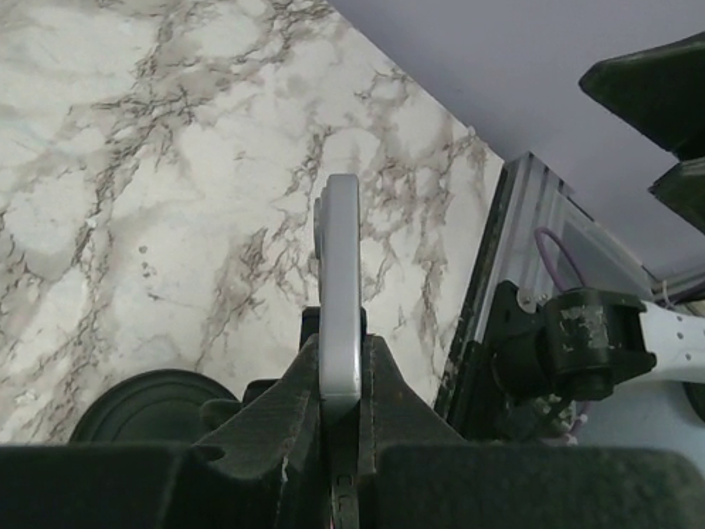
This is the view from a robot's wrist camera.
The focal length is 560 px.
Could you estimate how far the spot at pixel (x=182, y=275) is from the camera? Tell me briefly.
Looking through the camera, the spot at pixel (x=182, y=275) is about 408 mm away.
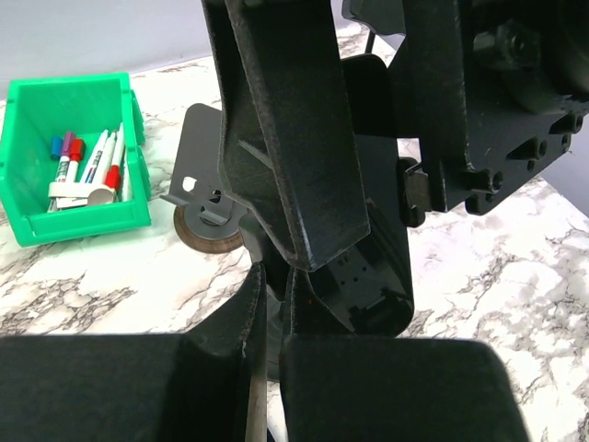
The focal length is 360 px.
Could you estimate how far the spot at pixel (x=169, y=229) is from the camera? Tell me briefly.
Looking through the camera, the spot at pixel (x=169, y=229) is about 399 mm away.
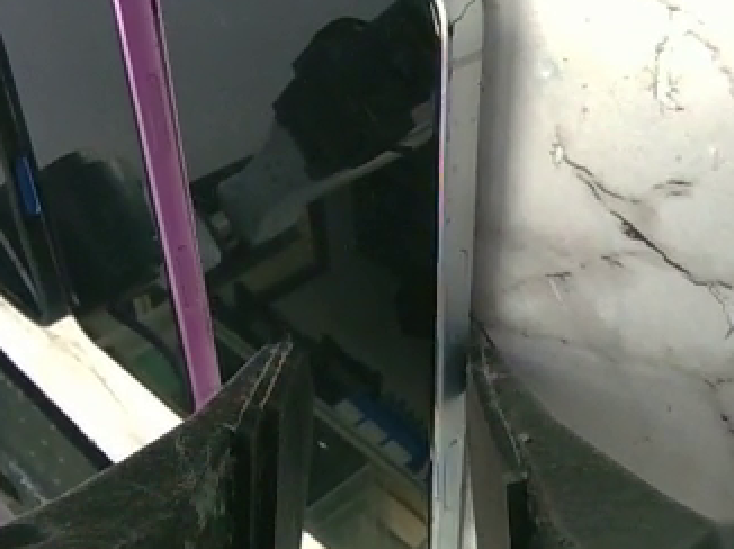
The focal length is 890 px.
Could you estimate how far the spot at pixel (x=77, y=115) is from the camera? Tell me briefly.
Looking through the camera, the spot at pixel (x=77, y=115) is about 207 mm away.
